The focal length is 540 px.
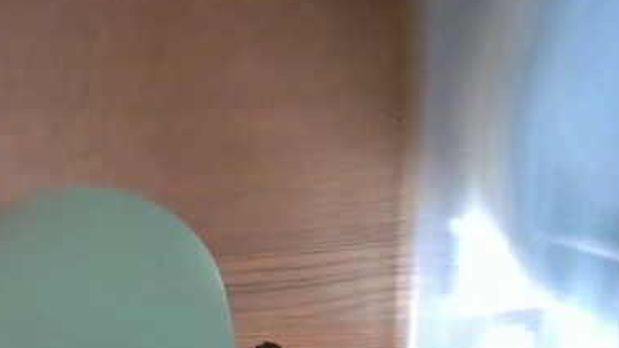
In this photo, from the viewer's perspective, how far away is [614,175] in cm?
25.0

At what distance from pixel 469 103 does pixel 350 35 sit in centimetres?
5.7

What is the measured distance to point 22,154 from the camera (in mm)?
199

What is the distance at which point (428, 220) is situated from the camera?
241mm

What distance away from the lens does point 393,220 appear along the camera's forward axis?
0.24 m

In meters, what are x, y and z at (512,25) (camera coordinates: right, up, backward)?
(0.078, 0.058, -0.218)

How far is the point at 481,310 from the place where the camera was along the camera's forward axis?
0.26 metres

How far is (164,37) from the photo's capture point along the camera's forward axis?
0.20m

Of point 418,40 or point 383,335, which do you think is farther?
point 383,335

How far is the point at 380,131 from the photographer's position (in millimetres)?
224

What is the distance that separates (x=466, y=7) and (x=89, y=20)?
14.2cm

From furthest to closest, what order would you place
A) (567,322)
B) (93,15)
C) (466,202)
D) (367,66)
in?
(567,322), (466,202), (367,66), (93,15)

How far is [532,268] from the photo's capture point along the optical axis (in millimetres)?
259

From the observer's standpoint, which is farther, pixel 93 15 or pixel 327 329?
pixel 327 329

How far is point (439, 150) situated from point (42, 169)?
0.534ft

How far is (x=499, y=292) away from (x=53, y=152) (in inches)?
8.18

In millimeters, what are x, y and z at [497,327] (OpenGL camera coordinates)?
(89, -74, -267)

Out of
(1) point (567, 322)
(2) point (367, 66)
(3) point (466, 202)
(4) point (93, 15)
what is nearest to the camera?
(4) point (93, 15)

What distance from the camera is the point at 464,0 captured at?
8.37 inches

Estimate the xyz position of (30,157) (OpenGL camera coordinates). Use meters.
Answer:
(-0.110, 0.007, -0.200)

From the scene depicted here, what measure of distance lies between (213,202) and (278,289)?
0.05 meters

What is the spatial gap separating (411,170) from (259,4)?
93 millimetres

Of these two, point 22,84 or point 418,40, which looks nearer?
point 22,84
